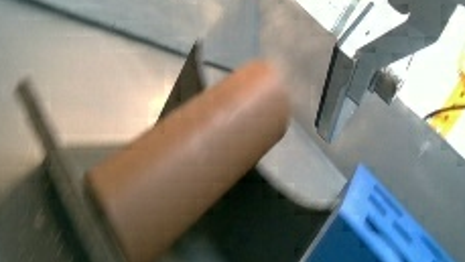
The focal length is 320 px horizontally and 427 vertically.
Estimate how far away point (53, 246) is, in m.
0.142
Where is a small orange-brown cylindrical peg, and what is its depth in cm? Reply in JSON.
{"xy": [155, 189], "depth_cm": 12.8}
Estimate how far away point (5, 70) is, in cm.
19.7
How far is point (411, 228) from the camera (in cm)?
38.9
